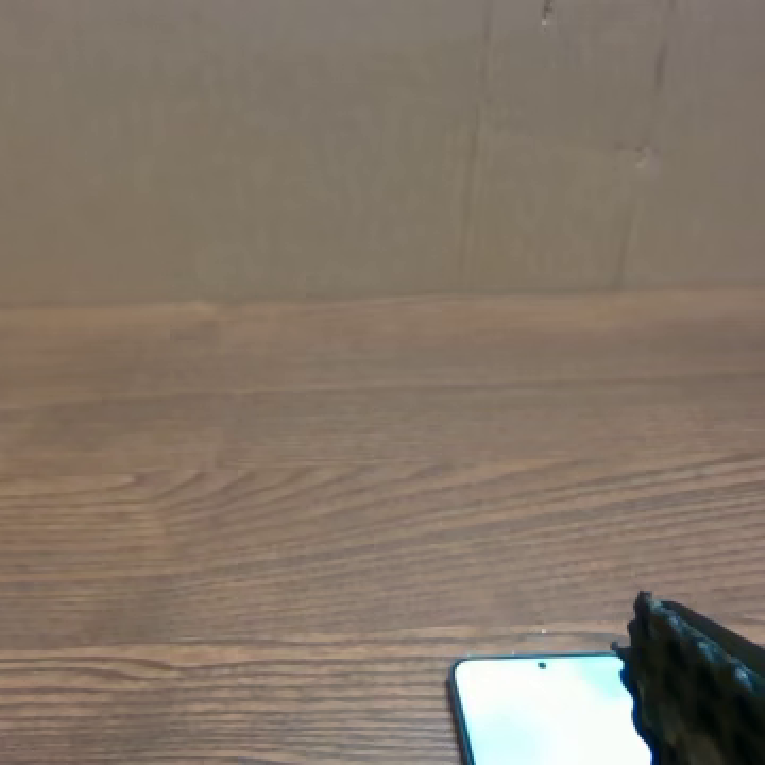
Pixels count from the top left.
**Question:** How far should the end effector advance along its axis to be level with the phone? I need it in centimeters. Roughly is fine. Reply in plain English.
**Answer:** It's 11 centimetres.

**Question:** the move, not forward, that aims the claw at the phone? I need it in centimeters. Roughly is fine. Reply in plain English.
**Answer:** Move the gripper 9 centimetres to the right and 16 centimetres down.

